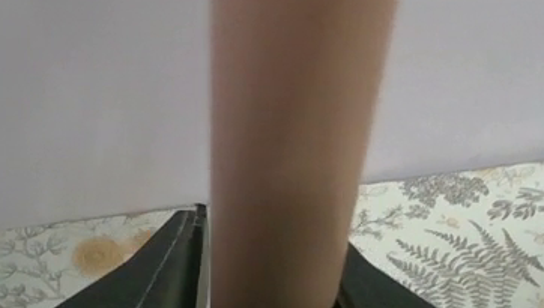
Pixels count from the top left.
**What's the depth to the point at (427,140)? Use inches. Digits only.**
22.8

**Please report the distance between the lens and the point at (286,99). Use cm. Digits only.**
6.8

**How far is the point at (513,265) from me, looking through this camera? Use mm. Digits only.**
529

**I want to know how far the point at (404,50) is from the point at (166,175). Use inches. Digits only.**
8.4

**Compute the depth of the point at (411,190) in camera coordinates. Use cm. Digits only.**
58.6

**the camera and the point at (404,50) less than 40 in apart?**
Yep.

